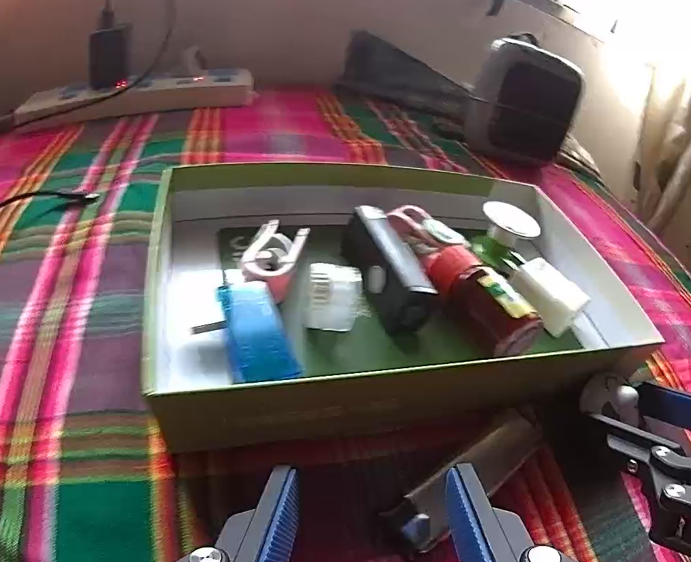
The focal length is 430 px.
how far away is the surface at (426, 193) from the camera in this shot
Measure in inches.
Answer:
Around 10.4 inches.
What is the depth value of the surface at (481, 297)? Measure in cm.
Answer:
Its depth is about 17.9 centimeters.
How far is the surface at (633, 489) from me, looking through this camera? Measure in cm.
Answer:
14.8 centimeters, roughly.
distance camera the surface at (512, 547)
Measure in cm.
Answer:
Its depth is about 7.1 centimeters.
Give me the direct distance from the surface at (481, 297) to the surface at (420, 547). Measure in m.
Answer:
I'd say 0.107 meters.
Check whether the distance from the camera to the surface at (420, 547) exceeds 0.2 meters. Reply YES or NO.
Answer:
NO.
